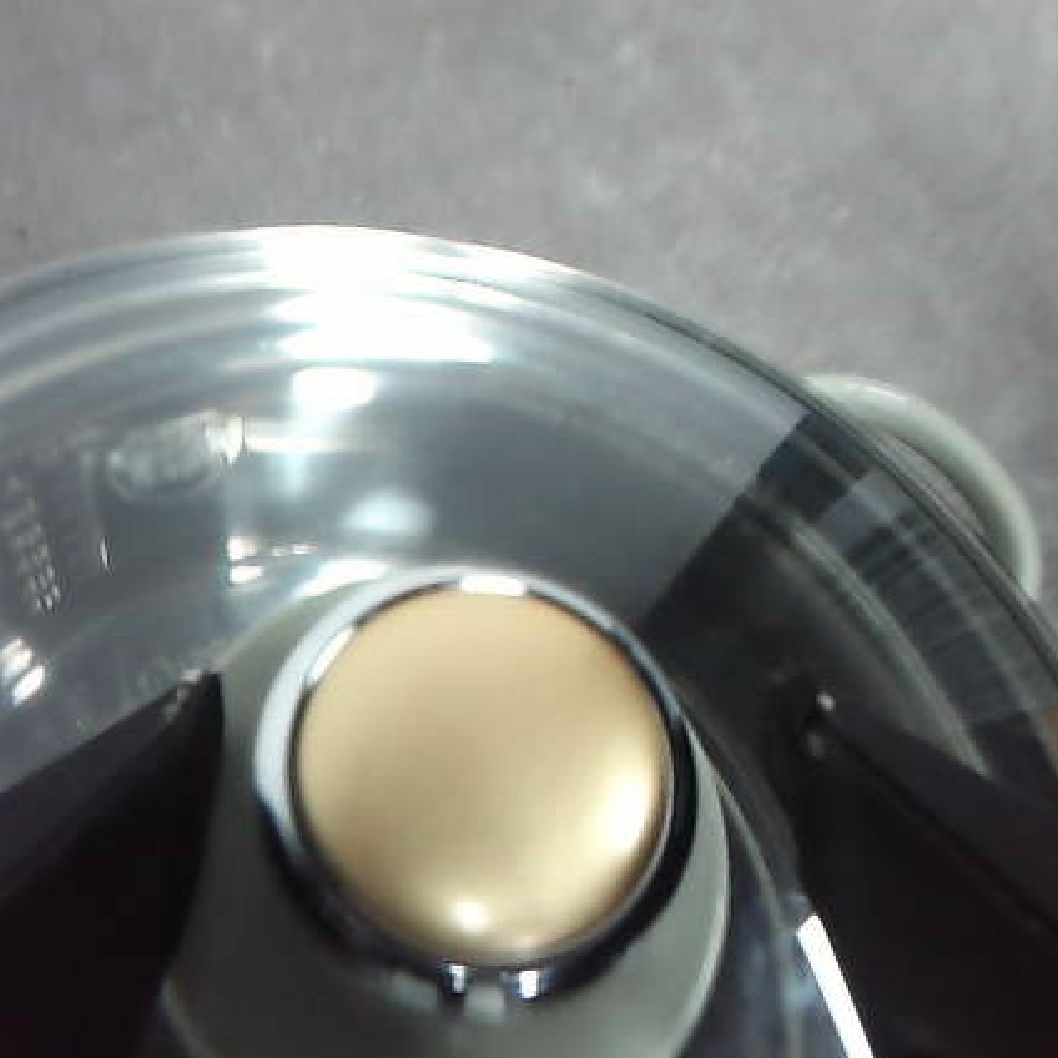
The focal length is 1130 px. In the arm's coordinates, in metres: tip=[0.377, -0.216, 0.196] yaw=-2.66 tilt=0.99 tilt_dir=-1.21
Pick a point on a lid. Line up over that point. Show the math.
Lid: at (46, 507)
Spot straight below the gripper: (495, 707)
Gap right in the image: about -0.069 m
Gap up in the image: about 0.054 m
Image right, in the arm's axes = (cos(yaw), sin(yaw)) = (cos(-2.66), sin(-2.66)) = (-0.886, -0.463)
Image up, in the arm's axes = (-sin(yaw), cos(yaw)) = (0.463, -0.886)
Move = gap right * image right + gap up * image up = -0.069 * (-0.886, -0.463) + 0.054 * (0.463, -0.886) = (0.086, -0.016) m
New position = tip + move = (0.377, -0.216) + (0.086, -0.016) = (0.463, -0.232) m
Length of the move = sqrt(0.086^2 + (-0.016)^2) = 0.087 m
Lined up before moving (within 0.02 m)? 0.087 >= 0.02, so no
